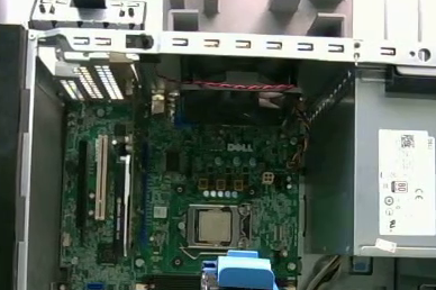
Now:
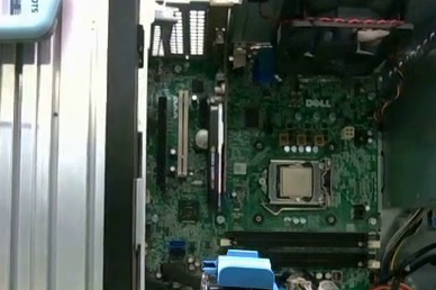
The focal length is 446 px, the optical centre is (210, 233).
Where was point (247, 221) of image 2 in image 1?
[166, 265]
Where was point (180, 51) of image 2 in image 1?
[99, 96]
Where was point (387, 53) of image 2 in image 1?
[290, 108]
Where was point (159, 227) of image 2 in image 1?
[78, 269]
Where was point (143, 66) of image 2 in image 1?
[28, 130]
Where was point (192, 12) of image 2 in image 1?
[97, 67]
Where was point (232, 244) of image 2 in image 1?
[147, 288]
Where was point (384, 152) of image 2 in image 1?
[307, 196]
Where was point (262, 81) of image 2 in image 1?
[183, 126]
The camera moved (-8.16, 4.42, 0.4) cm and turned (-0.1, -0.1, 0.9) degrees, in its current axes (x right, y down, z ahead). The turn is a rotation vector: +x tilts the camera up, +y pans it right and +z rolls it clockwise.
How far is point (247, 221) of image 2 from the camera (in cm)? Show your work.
In image 1: (166, 265)
Lens distortion: small
Without the rotation = (166, 265) rotated by (0.1, 0.1, -0.9) degrees = (167, 265)
Shift in x = 167 - 247 = -80 px
Pixels from centre = 167 - 210 = -43 px
Depth = (focal length * move right - pixels from centre * move ahead) / shift = (446 * (-8.16) - (-43) * 0.4) / (-80) = (-3639.36 - (-17.2)) / (-80) = -3622.16 / (-80) = 45.3 cm
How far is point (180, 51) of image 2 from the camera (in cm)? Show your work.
In image 1: (99, 96)
Lens distortion: small
Without the rotation = (99, 96) rotated by (0.1, 0.1, -0.9) degrees = (98, 97)
Shift in x = 98 - 180 = -82 px
Pixels from centre = 98 - 210 = -112 px
Depth = (focal length * move right - pixels from centre * move ahead) / shift = (446 * (-8.16) - (-112) * 0.4) / (-82) = (-3639.36 - (-44.8)) / (-82) = -3594.56 / (-82) = 43.8 cm
